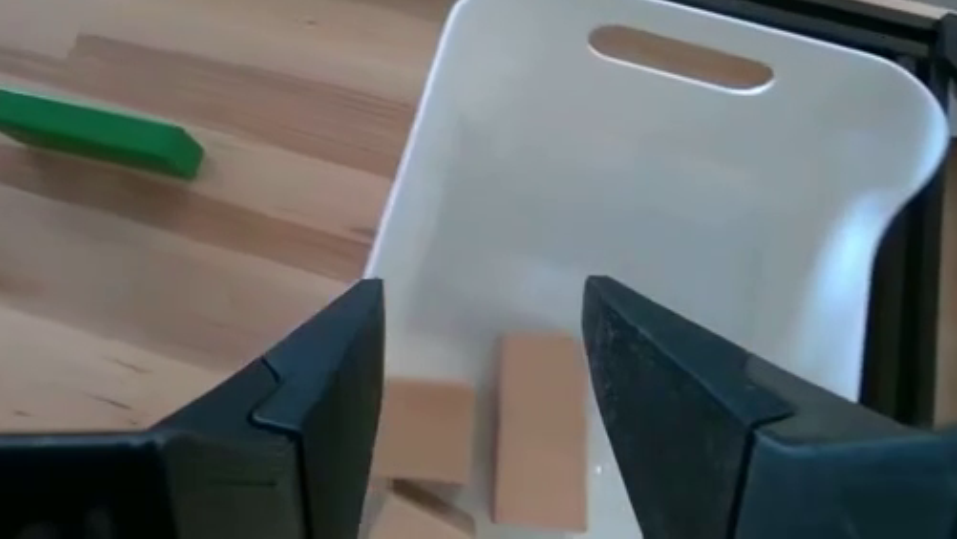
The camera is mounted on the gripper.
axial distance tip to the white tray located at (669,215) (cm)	12.8
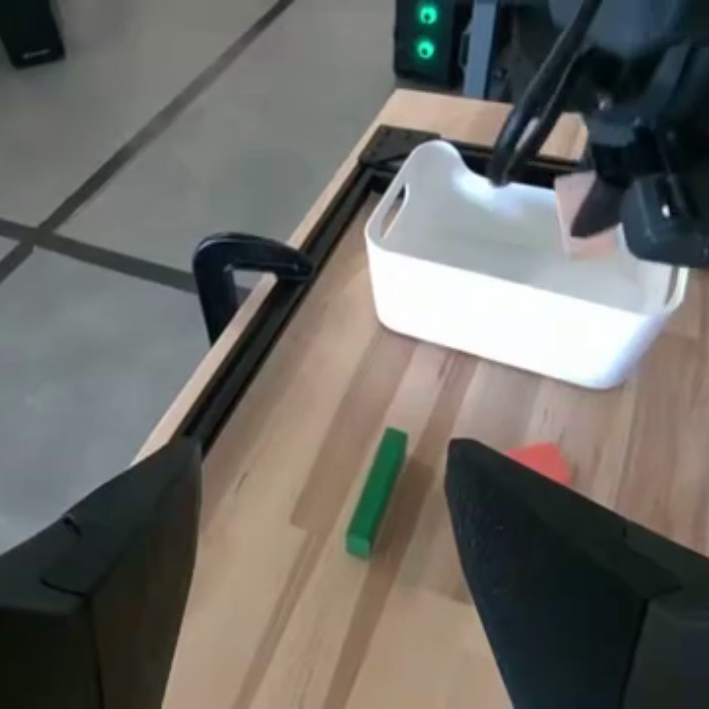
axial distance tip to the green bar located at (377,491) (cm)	22.7
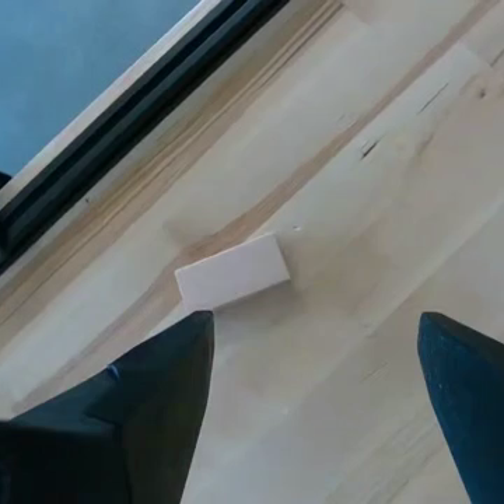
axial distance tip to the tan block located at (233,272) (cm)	13.8
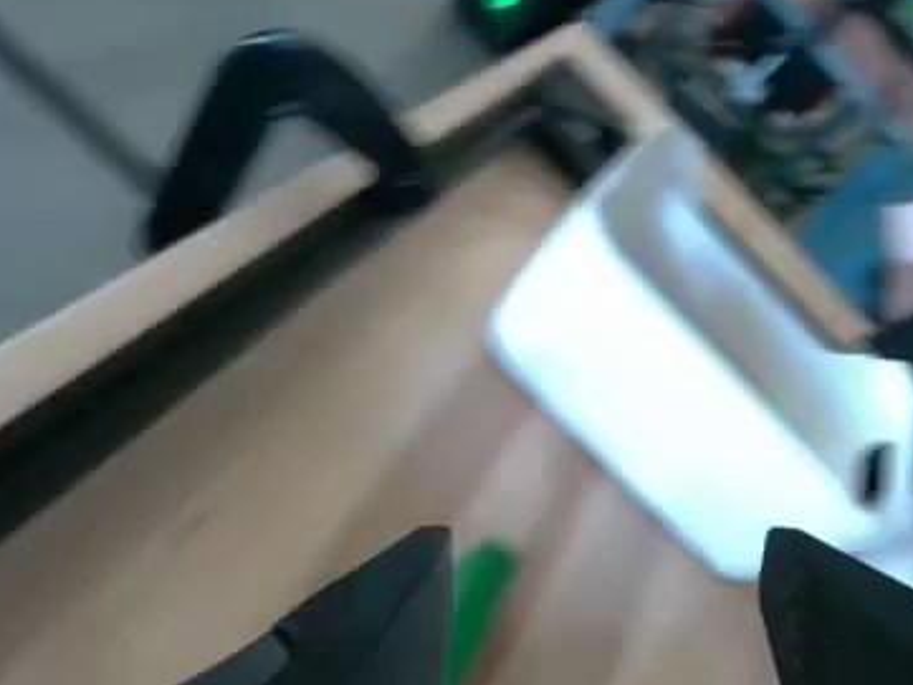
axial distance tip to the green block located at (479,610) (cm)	13.5
